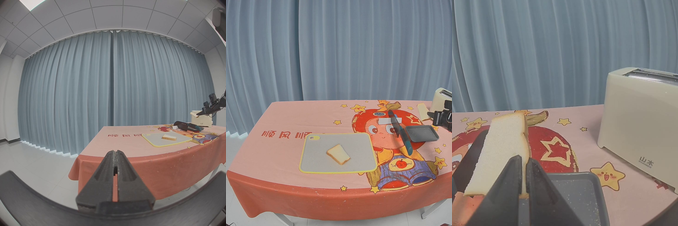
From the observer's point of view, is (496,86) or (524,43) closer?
(524,43)

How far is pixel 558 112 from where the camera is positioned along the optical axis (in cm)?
43.3

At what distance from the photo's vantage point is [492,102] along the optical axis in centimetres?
89.5

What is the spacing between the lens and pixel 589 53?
854 mm

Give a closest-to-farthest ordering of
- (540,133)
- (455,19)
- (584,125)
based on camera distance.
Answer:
(540,133) < (584,125) < (455,19)

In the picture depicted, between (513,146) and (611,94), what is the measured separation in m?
0.190

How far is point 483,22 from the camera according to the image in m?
0.599

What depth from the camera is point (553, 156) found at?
253 mm

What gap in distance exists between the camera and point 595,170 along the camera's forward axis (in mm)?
223

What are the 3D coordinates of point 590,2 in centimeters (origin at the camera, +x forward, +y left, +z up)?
(68.4, -25.4, 77.5)

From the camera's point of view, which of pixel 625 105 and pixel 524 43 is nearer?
pixel 625 105

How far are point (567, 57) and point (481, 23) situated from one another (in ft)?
2.394

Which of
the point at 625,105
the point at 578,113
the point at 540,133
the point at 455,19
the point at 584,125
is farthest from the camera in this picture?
the point at 455,19

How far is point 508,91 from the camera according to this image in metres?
0.893

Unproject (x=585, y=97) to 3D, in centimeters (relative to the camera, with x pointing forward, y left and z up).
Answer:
(101.1, -17.2, 12.3)

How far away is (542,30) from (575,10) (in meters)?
0.287

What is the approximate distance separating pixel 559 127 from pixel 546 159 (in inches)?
4.84

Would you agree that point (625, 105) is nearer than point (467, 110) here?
Yes

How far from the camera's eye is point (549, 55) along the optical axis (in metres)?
0.818

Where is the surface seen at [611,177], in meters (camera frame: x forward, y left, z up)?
(0.210, -0.089, -0.114)

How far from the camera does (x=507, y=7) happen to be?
0.590 meters

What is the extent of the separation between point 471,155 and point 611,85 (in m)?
0.290

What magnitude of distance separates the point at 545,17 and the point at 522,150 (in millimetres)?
920
